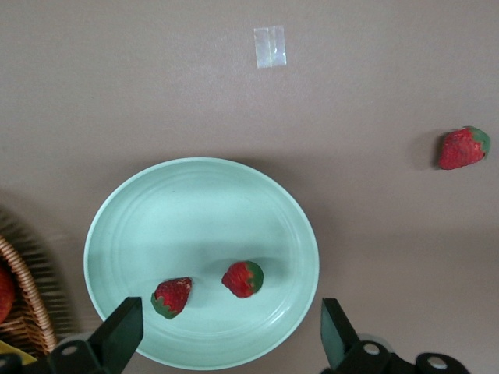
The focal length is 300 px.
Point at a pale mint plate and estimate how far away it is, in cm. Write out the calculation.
Pixel: (203, 210)
Edge pixels: (120, 186), (285, 339)
Span in pixels = sqrt((285 - 120)^2 + (339 - 186)^2) = 225 px
True span: about 19.3 cm
Depth = focal length * true span / span in pixels = 300 * 19.3 / 225 = 25.7 cm
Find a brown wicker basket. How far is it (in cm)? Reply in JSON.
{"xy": [23, 311], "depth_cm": 26.6}
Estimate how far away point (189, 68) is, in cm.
24.0
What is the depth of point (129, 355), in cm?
13.5
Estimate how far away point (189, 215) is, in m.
0.262
